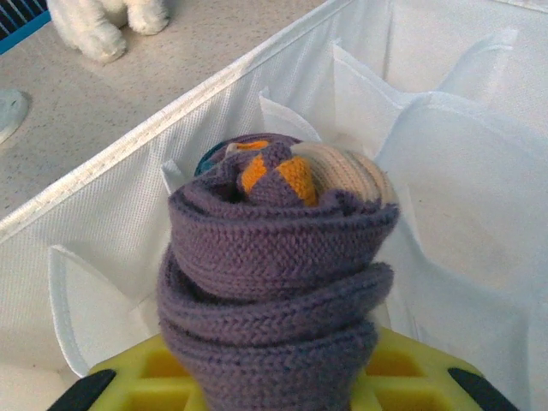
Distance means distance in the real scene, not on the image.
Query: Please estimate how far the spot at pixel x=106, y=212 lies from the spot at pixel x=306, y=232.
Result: 0.152 meters.
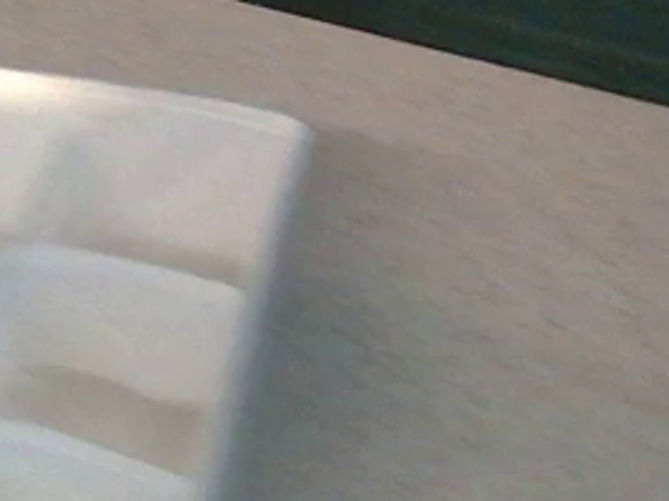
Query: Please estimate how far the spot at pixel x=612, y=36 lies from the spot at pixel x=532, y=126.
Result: 0.064 meters.
